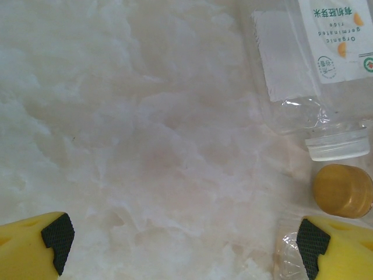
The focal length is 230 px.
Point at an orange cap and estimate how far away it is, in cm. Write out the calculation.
Location: (343, 190)
Edge pixels: (339, 215), (347, 165)
Span in the image = √((347 − 339)² + (215 − 165)²) = 51 px
Real span ≈ 3.8 cm
Distance = focal length × real span ÷ span in the image = 230 × 3.8 ÷ 51 = 17.1 cm
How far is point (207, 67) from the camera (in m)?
0.191
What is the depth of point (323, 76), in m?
0.152
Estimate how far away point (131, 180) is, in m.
0.166
